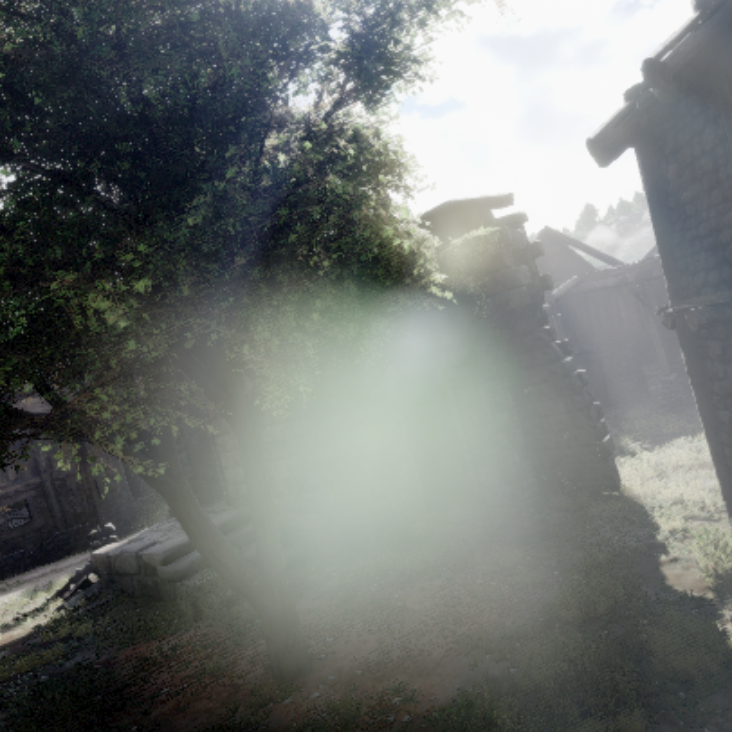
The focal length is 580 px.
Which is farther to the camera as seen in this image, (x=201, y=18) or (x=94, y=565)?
(x=94, y=565)

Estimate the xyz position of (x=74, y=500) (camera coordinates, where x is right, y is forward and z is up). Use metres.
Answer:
(-11.60, 26.18, -5.18)

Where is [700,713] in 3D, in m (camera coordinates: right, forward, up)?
(3.25, 5.67, -3.30)

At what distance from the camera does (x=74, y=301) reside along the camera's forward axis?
507 centimetres

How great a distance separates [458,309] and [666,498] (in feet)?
20.0

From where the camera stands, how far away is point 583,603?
8187mm

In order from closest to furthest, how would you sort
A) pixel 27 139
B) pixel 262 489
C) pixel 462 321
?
pixel 27 139 < pixel 262 489 < pixel 462 321

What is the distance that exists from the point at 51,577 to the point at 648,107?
19501 millimetres

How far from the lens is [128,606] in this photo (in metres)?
13.8

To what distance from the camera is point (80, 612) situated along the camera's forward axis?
1448 cm

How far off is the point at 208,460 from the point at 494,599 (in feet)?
34.1

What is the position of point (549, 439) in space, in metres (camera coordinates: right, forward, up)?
(4.59, 14.18, -1.74)

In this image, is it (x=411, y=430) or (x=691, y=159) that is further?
(x=411, y=430)

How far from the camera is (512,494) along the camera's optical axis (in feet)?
37.6

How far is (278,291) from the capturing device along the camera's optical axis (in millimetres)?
6996

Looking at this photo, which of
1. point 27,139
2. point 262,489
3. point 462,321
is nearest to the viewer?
point 27,139

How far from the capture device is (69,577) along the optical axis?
18.3 meters

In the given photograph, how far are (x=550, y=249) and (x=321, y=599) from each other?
984 inches

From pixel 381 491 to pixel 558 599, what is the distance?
6.03 meters

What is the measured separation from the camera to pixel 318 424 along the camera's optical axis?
1430 centimetres

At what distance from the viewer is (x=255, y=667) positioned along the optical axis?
30.6ft

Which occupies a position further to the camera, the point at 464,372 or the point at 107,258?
the point at 464,372

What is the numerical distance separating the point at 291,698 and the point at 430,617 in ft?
7.60
